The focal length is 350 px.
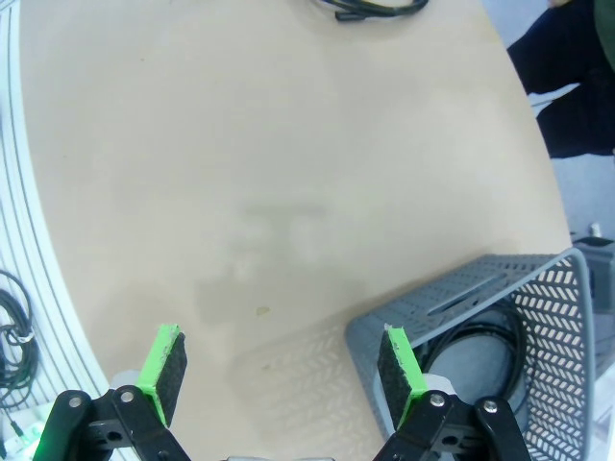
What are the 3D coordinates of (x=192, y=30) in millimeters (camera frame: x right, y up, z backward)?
(-123, 224, -314)

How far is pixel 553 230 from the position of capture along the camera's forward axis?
14.93 inches

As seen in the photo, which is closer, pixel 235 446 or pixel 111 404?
pixel 111 404

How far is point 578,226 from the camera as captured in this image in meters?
1.366

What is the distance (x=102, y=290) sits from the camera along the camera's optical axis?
31.0cm

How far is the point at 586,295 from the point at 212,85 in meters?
0.416

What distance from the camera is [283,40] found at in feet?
1.076

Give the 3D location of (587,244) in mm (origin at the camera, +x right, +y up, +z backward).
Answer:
(1253, -23, -1208)

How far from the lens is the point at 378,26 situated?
34.1cm

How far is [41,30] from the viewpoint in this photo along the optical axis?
0.285 m

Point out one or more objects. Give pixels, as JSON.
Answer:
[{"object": "black cable", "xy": [490, 331]}]

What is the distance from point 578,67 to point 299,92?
2.106ft

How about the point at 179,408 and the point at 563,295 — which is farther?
the point at 179,408

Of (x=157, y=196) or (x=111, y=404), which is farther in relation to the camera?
(x=157, y=196)

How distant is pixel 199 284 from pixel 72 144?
0.670 ft

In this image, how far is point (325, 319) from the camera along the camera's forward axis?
340mm

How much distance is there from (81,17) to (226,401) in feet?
1.555

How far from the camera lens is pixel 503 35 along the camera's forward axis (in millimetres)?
1208
